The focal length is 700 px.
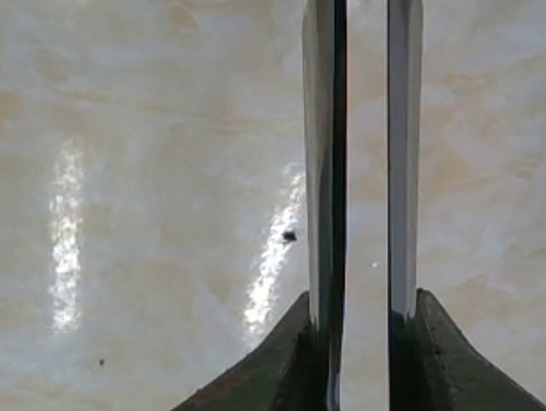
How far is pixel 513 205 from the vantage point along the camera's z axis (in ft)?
0.807

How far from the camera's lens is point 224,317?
0.915ft

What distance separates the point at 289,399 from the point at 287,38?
0.127 meters

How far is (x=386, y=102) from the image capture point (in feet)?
0.675

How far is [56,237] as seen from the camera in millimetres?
243

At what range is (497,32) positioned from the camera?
0.195 meters

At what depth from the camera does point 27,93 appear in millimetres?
203

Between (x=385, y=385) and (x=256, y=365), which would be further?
(x=385, y=385)

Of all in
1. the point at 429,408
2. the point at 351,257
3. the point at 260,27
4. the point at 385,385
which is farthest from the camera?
the point at 385,385

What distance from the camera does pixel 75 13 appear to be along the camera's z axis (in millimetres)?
187

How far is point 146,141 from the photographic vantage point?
0.217 meters

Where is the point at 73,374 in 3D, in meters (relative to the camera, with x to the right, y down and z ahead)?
(-0.079, 0.069, 0.298)

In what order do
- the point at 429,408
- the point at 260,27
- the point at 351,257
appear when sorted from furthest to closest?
the point at 351,257 > the point at 260,27 > the point at 429,408

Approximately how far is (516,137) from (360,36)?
0.069 meters

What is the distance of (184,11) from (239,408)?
0.420ft

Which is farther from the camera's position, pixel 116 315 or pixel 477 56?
pixel 116 315

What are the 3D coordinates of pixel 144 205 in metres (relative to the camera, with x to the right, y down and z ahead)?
(-0.040, 0.000, 0.235)

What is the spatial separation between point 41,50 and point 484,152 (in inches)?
5.38

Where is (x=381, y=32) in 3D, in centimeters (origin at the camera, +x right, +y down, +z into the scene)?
(3.0, -4.8, 19.2)

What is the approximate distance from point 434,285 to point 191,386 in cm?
11.6

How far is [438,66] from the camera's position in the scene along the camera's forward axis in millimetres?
203

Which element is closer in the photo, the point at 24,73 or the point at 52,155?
the point at 24,73

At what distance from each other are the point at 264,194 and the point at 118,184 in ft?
0.150
